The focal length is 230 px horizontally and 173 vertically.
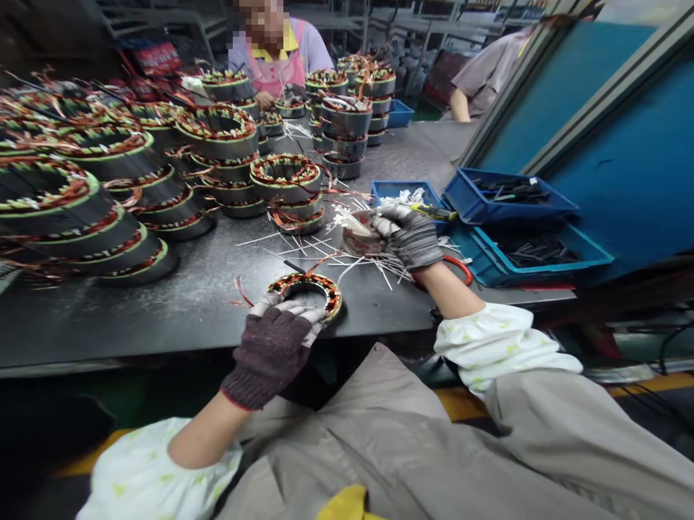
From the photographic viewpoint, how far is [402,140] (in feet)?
2.853

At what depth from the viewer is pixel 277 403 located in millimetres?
423

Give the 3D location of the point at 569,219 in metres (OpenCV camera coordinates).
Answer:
(0.426, -0.104, 0.452)

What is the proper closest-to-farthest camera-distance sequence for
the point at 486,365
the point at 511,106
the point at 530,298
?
the point at 486,365 → the point at 530,298 → the point at 511,106

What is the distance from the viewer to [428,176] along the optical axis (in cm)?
69.9

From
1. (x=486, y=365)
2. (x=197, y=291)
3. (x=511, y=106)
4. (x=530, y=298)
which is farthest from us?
(x=511, y=106)

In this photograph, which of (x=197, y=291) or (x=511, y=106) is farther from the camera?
(x=511, y=106)

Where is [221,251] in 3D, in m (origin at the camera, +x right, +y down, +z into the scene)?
(-0.254, -0.023, 0.456)

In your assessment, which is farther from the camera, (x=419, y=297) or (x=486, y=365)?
(x=419, y=297)

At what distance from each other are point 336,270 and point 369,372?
0.304m

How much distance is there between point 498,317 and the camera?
0.296 meters

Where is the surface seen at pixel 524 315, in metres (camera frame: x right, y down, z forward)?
(0.228, 0.095, 0.303)

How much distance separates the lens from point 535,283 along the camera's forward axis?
0.461 meters

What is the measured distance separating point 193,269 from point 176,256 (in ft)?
0.177

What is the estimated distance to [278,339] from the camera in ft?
0.836

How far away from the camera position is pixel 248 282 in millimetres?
417

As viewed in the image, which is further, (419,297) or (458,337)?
(419,297)

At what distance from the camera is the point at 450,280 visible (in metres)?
0.315

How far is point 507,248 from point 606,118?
308 mm

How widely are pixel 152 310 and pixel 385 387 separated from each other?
1.527 feet

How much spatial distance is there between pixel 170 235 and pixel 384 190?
19.85 inches

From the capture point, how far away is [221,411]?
0.236 m

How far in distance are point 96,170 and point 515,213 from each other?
2.087 feet
